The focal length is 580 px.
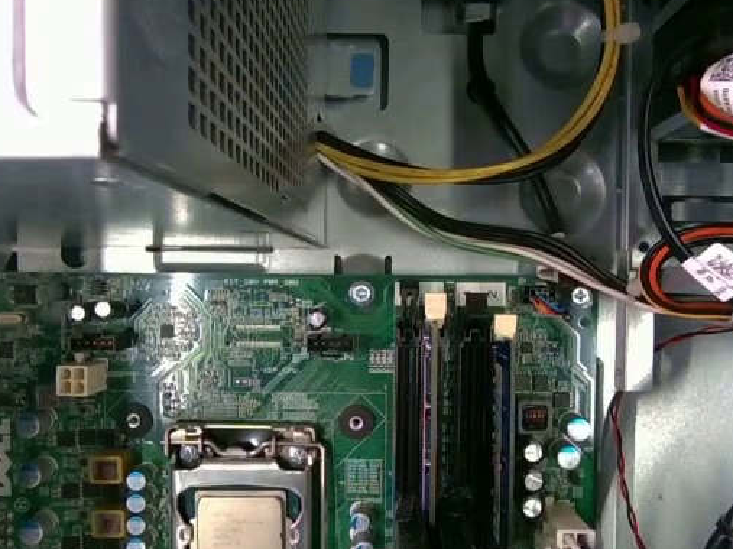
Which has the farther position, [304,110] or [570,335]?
[570,335]

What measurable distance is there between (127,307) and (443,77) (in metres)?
0.13

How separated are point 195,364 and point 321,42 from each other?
11.4 cm

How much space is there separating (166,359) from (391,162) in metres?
0.10

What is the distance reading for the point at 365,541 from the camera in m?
0.19

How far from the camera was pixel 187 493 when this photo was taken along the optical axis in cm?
18.8

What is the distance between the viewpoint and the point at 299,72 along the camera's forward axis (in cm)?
15.1

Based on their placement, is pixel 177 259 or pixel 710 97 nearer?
pixel 710 97

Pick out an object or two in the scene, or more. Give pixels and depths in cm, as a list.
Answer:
- square metal-capped processor (240, 536): 18.6 cm
- perforated grey power supply (224, 74): 8.5 cm
- green motherboard (268, 335): 19.3 cm

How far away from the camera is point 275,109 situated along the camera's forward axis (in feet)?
0.41

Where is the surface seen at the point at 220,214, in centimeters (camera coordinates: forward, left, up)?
(9.6, 2.4, 1.0)

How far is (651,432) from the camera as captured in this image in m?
0.20

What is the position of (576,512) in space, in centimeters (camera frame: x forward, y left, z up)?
(17.3, -6.6, -7.5)

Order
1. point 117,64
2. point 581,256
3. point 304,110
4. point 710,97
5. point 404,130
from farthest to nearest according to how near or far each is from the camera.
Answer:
1. point 404,130
2. point 581,256
3. point 304,110
4. point 710,97
5. point 117,64

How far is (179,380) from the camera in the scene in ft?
0.64

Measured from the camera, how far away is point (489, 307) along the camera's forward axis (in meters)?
0.18

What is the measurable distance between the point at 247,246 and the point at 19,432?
0.10 meters

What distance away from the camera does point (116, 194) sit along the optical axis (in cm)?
7.3
